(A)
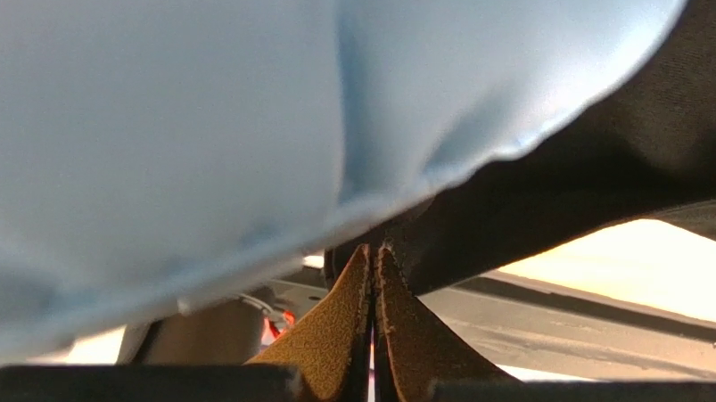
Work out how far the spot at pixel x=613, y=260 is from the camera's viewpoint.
25 cm
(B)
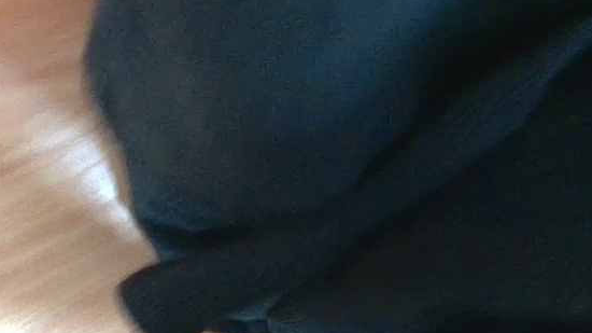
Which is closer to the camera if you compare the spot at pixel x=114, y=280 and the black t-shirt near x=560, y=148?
The black t-shirt near x=560, y=148
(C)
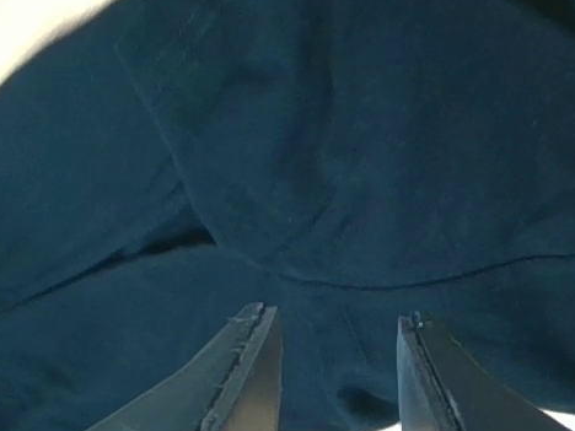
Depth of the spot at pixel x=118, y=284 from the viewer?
47 cm
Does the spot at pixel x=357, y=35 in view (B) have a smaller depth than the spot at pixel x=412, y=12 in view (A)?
Yes
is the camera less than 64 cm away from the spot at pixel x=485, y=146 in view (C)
Yes
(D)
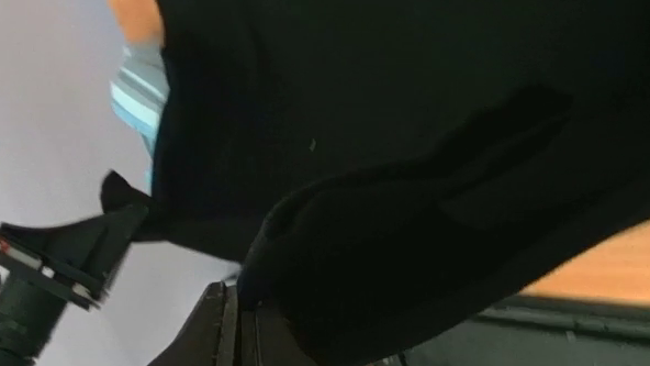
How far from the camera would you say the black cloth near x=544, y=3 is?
36 cm
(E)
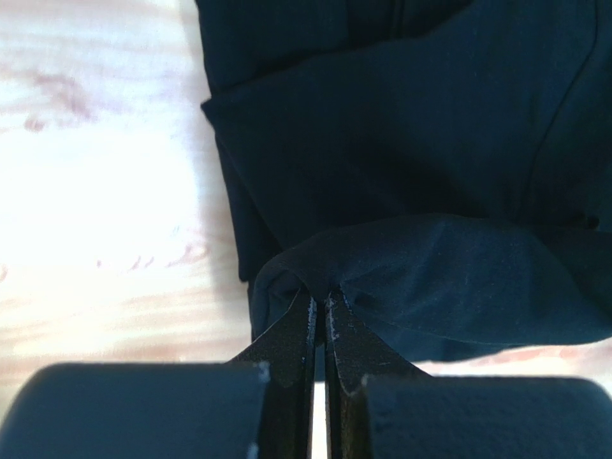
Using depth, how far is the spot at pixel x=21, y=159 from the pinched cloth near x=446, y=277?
20 cm
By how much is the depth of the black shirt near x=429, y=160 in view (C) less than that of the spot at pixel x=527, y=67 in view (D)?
9 cm
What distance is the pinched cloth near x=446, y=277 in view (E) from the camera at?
17 cm
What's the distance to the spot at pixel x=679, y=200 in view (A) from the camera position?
17 cm
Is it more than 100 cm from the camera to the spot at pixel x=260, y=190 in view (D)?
No
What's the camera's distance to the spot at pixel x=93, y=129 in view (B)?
8 cm
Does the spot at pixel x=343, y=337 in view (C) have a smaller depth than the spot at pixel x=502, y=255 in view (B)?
No
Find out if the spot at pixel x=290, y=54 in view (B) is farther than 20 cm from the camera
No
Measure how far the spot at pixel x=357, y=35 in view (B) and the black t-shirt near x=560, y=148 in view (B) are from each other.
3 cm
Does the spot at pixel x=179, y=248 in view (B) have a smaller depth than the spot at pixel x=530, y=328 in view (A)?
Yes
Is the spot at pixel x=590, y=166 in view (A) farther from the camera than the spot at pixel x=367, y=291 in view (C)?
No
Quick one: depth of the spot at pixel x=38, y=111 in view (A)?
10 cm
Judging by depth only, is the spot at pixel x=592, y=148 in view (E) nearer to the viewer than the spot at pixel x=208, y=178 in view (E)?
No
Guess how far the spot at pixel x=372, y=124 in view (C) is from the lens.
29 cm
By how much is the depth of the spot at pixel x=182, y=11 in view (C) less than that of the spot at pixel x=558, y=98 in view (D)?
7 cm
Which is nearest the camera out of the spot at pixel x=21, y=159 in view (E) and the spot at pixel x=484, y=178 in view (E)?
The spot at pixel x=21, y=159 in view (E)
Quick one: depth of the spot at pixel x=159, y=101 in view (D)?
66 cm
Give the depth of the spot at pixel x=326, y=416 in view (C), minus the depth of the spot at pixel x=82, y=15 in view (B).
36 cm
